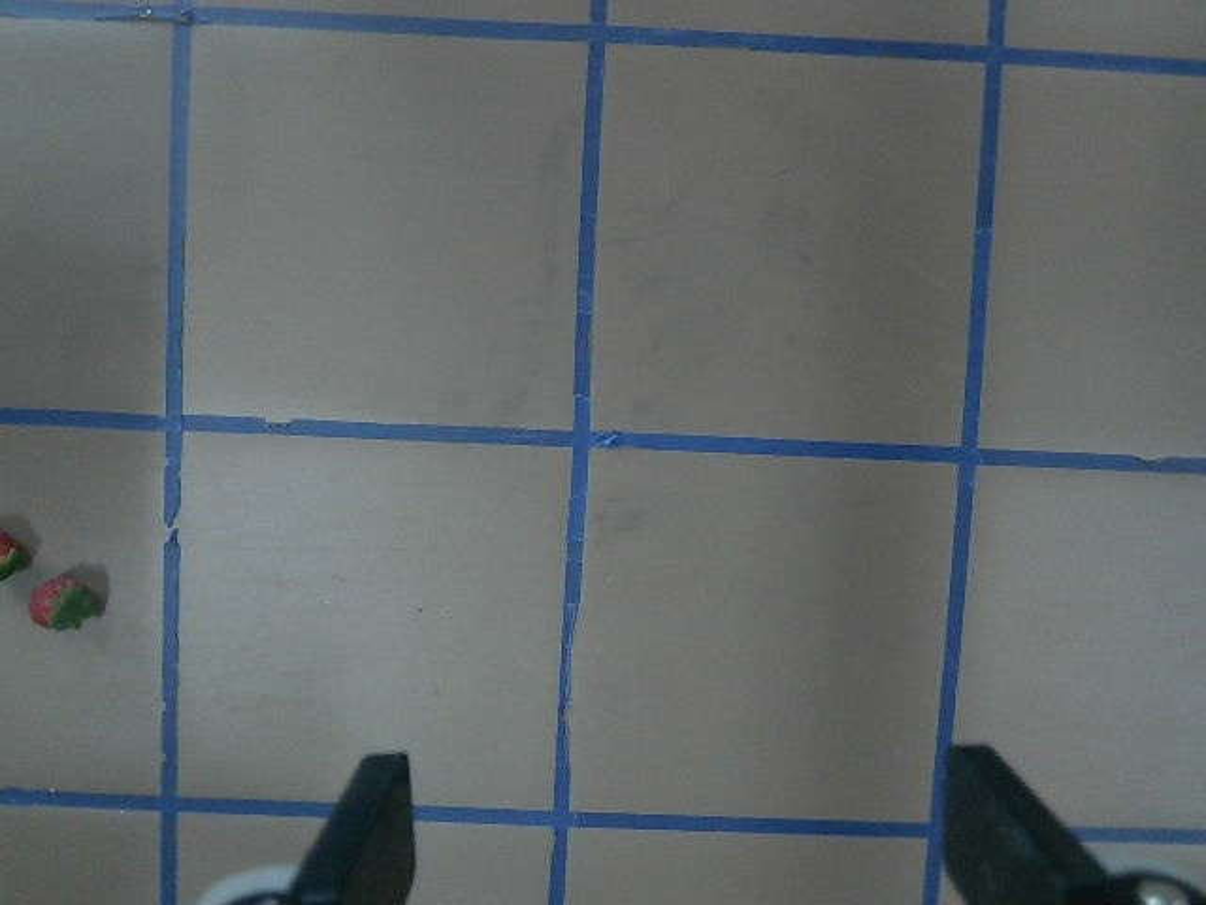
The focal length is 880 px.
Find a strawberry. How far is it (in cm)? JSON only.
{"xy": [61, 604], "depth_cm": 50.5}
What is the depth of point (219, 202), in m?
0.515
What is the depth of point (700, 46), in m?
0.514
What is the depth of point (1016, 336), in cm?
52.9
